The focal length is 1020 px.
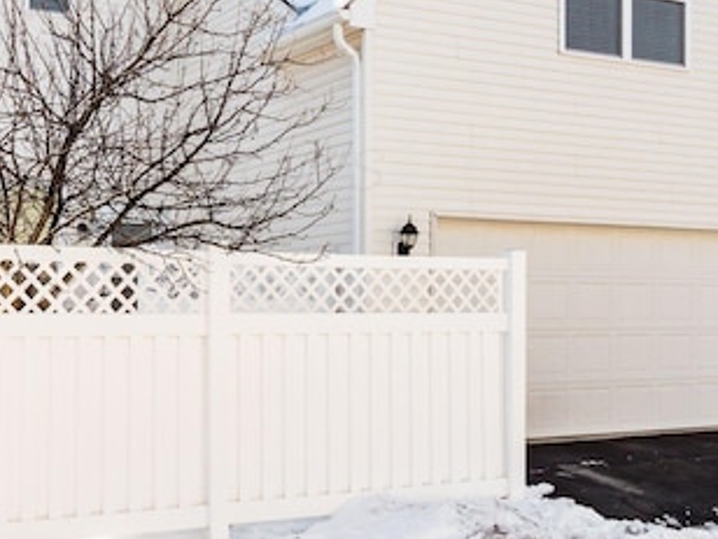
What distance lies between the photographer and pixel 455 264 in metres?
7.32

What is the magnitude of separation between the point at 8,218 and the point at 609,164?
636cm

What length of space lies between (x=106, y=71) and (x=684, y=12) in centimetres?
713

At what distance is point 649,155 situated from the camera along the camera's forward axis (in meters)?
10.9

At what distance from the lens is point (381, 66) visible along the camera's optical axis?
30.1 ft

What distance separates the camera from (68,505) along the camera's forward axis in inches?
221

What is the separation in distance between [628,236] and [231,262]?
19.4 ft

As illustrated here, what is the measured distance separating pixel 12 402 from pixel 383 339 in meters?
2.52

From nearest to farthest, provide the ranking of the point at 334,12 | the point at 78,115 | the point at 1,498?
the point at 1,498
the point at 78,115
the point at 334,12

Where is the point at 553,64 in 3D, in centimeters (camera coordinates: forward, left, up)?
(1027, -192, 205)

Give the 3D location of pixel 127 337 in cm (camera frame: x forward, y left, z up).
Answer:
(580, 133, -39)

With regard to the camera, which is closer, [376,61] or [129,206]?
[129,206]

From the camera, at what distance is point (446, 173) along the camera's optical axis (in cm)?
960

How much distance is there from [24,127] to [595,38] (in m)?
6.37

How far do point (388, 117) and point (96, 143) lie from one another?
322 centimetres

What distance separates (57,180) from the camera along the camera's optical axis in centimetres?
643

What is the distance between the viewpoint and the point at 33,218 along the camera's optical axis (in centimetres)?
723

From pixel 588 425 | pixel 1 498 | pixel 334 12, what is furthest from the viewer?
pixel 588 425

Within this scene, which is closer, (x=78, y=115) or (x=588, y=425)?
(x=78, y=115)

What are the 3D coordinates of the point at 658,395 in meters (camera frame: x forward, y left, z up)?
(11.25, -3.08, -1.28)

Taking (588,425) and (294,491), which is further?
(588,425)

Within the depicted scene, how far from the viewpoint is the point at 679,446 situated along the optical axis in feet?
34.3

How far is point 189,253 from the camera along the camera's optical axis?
20.1 ft
